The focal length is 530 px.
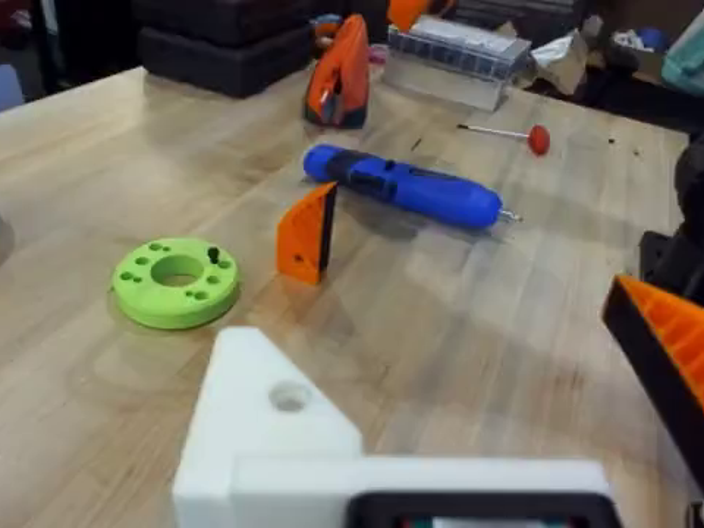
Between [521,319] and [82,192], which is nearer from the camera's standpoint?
[521,319]

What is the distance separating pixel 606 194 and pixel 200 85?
545mm

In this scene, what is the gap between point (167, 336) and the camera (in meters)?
0.37

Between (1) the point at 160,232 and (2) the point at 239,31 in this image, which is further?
(2) the point at 239,31

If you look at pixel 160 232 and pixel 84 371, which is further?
pixel 160 232

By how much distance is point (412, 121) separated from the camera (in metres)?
0.74

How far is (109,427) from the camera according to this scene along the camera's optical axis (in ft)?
1.02

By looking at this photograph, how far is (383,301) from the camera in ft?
1.41

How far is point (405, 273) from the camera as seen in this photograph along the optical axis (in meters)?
0.46

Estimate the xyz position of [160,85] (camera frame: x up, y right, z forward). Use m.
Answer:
(0.240, -0.258, 0.727)

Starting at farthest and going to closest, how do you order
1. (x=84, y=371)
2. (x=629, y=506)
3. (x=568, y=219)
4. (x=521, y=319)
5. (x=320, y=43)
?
(x=320, y=43), (x=568, y=219), (x=521, y=319), (x=84, y=371), (x=629, y=506)

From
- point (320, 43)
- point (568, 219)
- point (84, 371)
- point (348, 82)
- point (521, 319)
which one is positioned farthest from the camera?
point (320, 43)

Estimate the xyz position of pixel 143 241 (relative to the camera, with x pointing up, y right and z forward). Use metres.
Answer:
(0.019, -0.176, 0.453)

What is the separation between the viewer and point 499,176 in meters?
0.64

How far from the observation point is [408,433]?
0.33 metres

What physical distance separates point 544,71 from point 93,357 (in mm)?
1137

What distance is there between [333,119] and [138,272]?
1.203ft

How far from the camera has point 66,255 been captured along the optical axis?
425 mm

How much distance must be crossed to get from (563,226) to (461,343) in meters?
0.24

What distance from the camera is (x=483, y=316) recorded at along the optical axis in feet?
1.42

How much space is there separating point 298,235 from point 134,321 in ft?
0.44

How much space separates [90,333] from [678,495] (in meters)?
0.39

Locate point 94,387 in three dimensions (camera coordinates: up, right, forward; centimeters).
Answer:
(-7.6, -15.8, 33.0)
